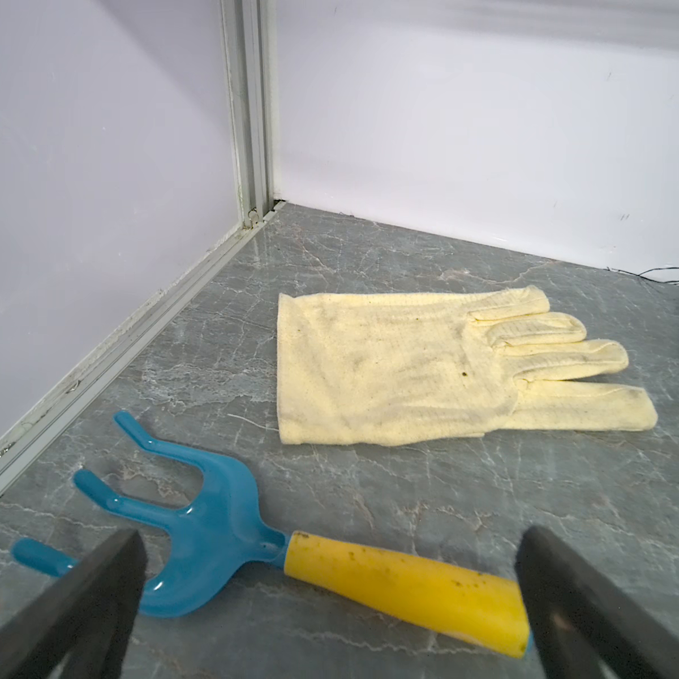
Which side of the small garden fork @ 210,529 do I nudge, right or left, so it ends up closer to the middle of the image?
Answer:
left
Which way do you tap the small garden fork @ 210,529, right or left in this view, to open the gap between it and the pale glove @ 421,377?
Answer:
left
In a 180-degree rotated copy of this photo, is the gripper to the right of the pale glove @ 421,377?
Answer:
yes
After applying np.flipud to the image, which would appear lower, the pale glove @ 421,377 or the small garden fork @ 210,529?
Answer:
the pale glove
